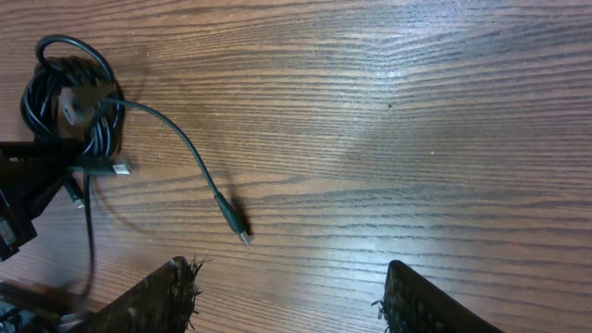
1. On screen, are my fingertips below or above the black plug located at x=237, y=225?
In the photo, the fingertips are below the black plug located at x=237, y=225.
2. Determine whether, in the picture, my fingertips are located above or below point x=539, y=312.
In the picture, the fingertips are above point x=539, y=312.
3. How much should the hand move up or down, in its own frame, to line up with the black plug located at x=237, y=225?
Shift 7.8 cm down.
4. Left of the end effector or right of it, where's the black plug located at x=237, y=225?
It's left for the black plug located at x=237, y=225.
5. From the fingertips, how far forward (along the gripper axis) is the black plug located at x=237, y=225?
The black plug located at x=237, y=225 is 13.3 cm ahead.
